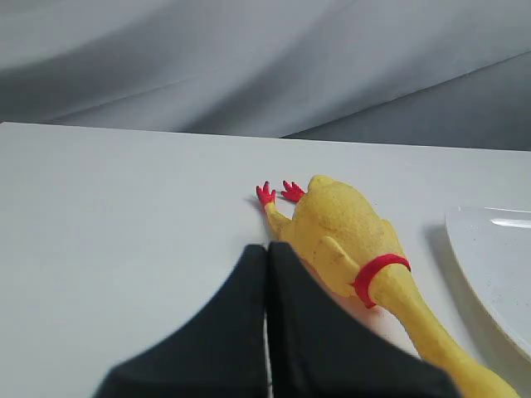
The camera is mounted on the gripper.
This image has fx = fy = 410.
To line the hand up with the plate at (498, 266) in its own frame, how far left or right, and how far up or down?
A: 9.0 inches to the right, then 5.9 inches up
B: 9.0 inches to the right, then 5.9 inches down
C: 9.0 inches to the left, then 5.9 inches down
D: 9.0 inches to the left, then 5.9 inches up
B
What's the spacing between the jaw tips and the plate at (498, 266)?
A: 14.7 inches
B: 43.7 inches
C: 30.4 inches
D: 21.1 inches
A
